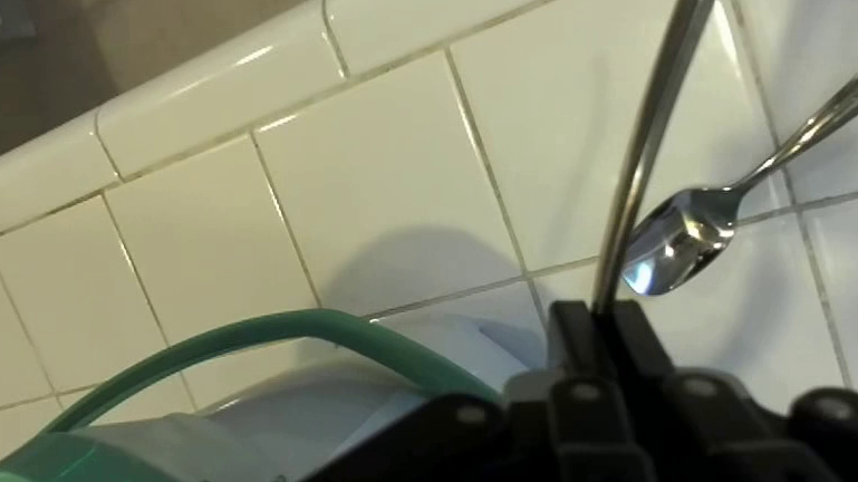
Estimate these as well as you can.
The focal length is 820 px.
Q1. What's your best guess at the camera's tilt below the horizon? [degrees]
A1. 59°.

